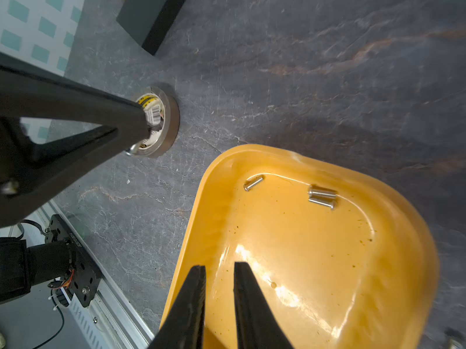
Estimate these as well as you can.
Question: Measure how far the screw at (9,188) is from the gripper's fingertips.
A. 4.1 inches B. 7.8 inches C. 2.1 inches
Answer: A

